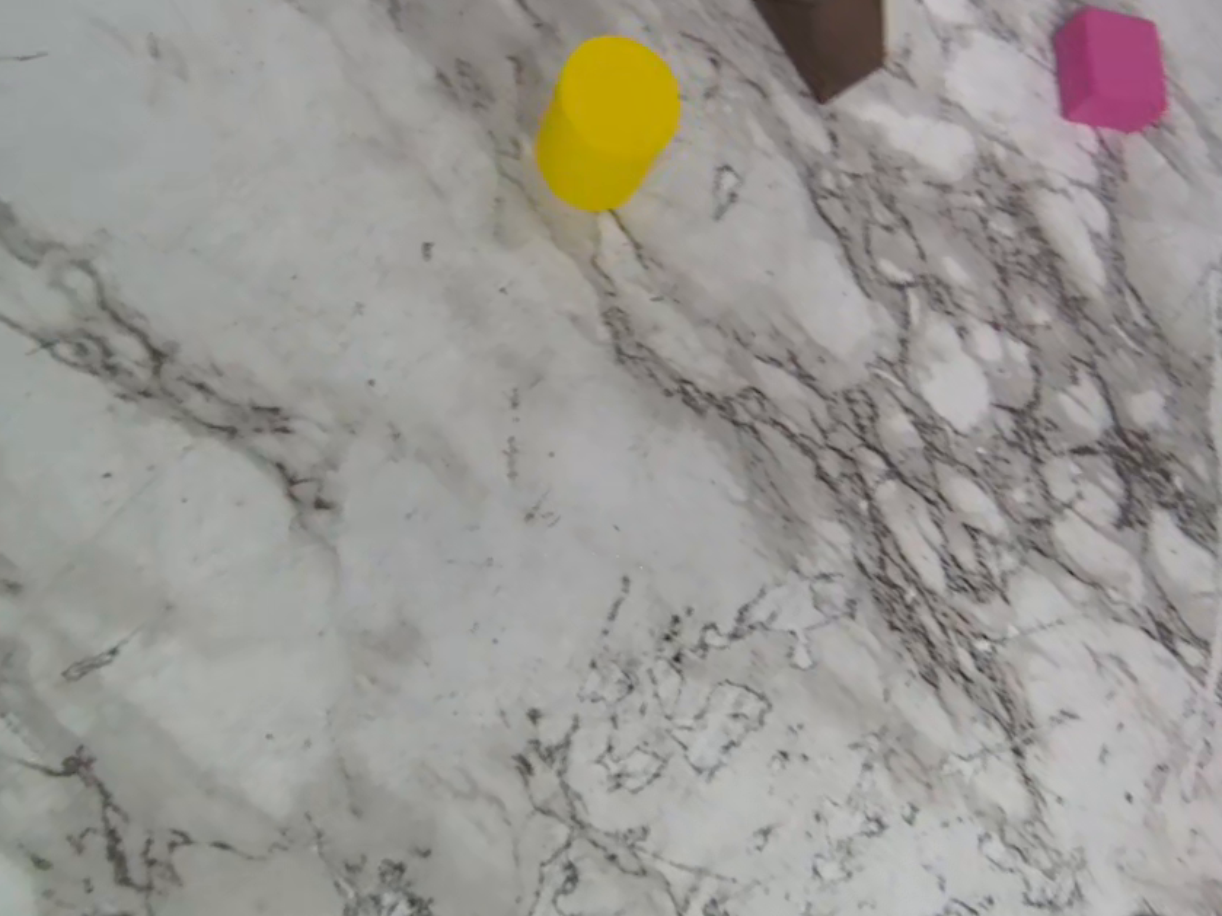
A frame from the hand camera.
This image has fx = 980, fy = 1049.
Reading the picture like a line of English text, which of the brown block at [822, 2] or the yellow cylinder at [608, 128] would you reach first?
The yellow cylinder.
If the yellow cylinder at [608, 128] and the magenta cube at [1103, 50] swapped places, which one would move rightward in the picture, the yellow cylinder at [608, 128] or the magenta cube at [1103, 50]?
The yellow cylinder.
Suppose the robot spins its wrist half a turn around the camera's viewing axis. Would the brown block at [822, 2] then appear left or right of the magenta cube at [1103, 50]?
Right.
